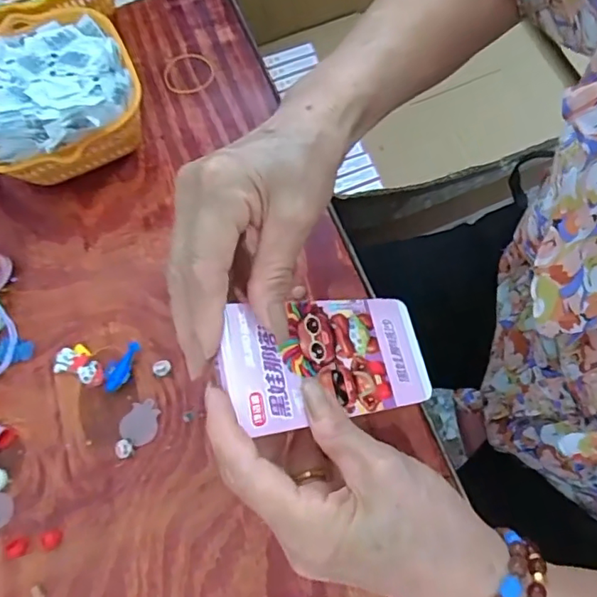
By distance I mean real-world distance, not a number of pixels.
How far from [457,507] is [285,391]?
0.10m

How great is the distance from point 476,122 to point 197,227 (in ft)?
1.38

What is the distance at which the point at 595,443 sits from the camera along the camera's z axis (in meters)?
0.26

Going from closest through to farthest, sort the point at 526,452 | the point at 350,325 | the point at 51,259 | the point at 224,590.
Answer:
the point at 350,325, the point at 224,590, the point at 526,452, the point at 51,259

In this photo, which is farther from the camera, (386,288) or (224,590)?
(386,288)

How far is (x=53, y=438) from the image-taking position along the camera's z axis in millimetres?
410

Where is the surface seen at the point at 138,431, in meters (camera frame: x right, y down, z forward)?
(-0.110, 0.095, 0.403)

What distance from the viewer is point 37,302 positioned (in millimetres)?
444

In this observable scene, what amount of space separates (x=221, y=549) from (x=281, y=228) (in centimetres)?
23.4

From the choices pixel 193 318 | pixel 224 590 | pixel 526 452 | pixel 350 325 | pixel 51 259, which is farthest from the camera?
pixel 51 259

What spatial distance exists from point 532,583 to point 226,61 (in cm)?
47.7

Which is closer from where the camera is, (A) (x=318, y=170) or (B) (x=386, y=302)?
(A) (x=318, y=170)

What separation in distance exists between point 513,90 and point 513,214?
0.442 ft

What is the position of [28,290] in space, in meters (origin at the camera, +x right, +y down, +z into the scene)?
(-0.206, -0.007, 0.449)

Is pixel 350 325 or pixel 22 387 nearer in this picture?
pixel 350 325

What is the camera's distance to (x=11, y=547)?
380 millimetres

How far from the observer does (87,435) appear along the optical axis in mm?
408

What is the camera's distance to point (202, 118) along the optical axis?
486 millimetres

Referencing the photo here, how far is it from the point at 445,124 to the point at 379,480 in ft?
1.42

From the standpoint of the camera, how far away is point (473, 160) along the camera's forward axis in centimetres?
55.9

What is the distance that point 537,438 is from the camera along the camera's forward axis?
399mm

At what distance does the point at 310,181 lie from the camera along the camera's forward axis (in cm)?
26.9

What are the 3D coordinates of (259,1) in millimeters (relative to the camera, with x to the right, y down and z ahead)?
(-52, -446, 803)
